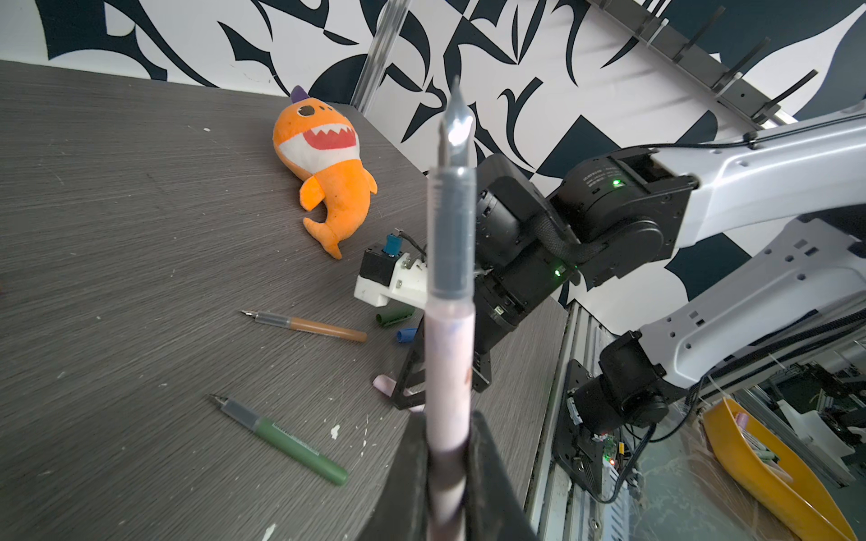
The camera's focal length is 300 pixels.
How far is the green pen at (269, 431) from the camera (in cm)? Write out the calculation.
Physical span ≈ 12.3 cm
Edge pixels: (212, 394), (346, 480)
Span in the image = √((346 - 212)² + (480 - 394)²) = 159 px
Distance = focal length × physical span / span in the image = 300 × 12.3 / 159 = 23.2 cm
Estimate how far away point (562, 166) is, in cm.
65.0
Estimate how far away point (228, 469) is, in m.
0.214
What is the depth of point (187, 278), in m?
0.283
